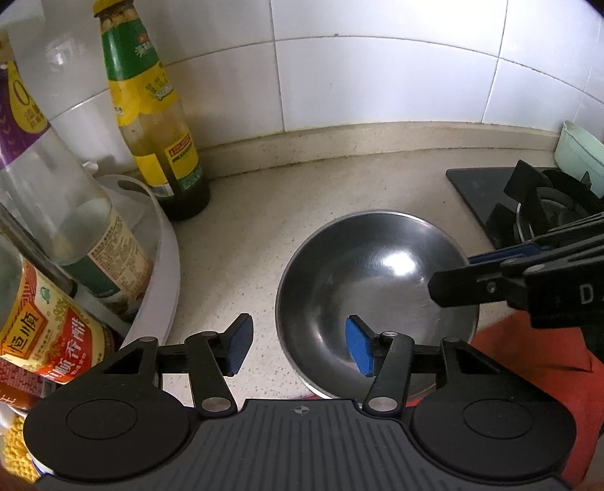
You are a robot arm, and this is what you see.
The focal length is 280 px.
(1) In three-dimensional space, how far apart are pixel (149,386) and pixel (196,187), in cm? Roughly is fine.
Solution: Looks like 27 cm.
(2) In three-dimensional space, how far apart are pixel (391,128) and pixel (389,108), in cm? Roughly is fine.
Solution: Looks like 3 cm.
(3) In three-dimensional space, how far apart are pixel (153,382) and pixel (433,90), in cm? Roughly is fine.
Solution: Looks like 42 cm.
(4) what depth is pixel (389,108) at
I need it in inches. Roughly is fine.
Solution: Estimated at 13 in.
